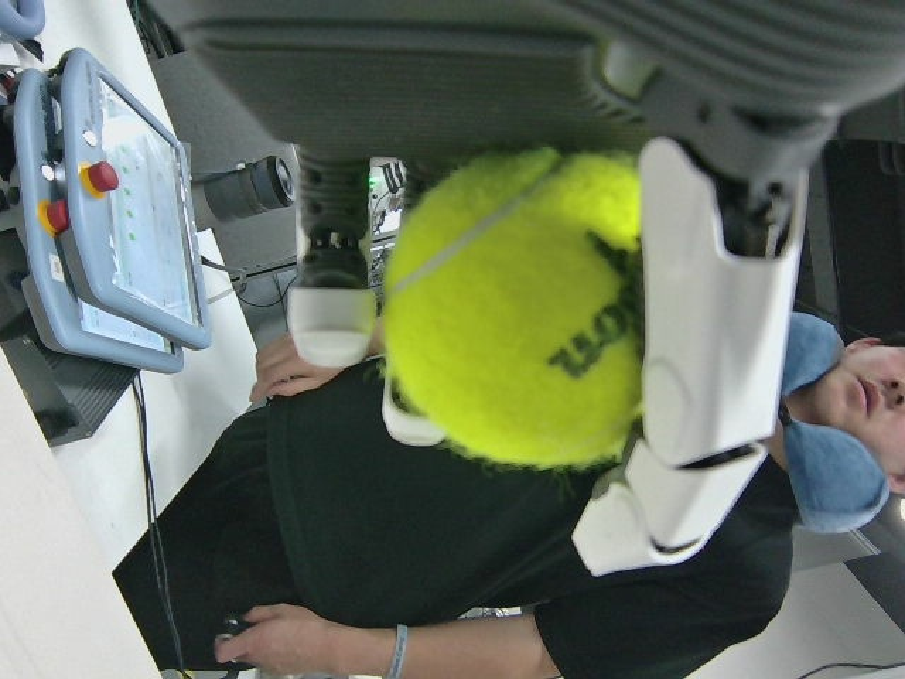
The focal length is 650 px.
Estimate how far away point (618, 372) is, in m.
0.10
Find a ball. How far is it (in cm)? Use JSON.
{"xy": [516, 303], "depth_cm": 10.5}
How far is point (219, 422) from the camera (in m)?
1.08
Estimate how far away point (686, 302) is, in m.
0.08
